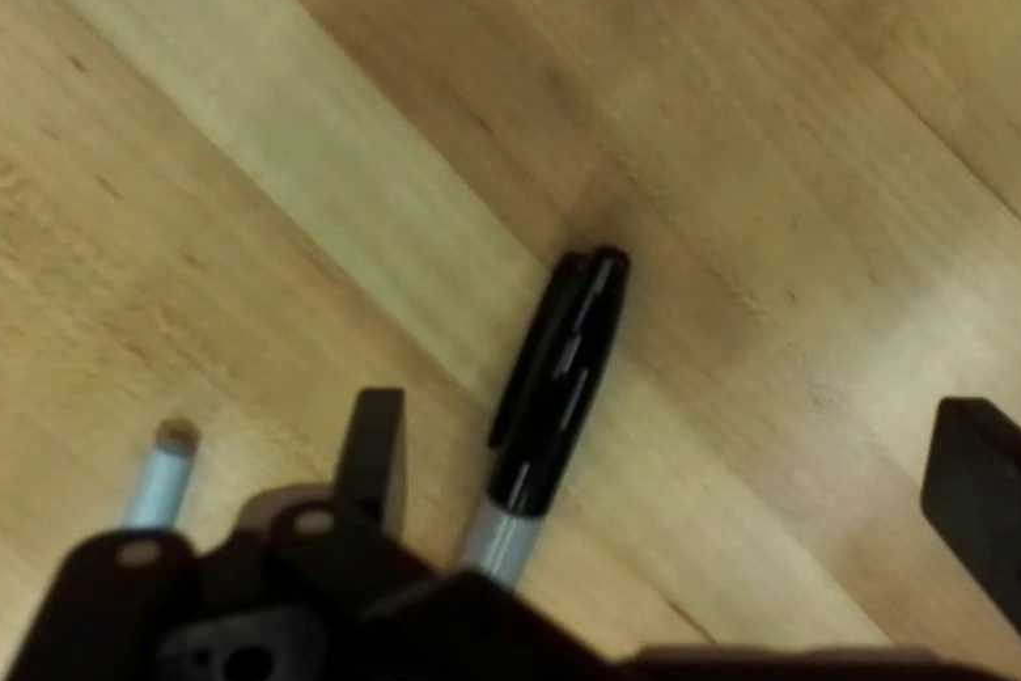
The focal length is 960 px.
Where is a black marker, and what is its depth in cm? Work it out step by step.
Pixel: (555, 385)
Endpoints: (503, 396), (583, 427)
Size in the image = sqrt((583 - 503)^2 + (427 - 396)^2) = 86 px
Actual size: about 1.6 cm
Depth = focal length * actual size / size in the image = 960 * 1.6 / 86 = 17.9 cm
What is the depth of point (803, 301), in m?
0.19
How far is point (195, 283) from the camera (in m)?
0.17
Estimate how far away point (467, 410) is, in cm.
18.0
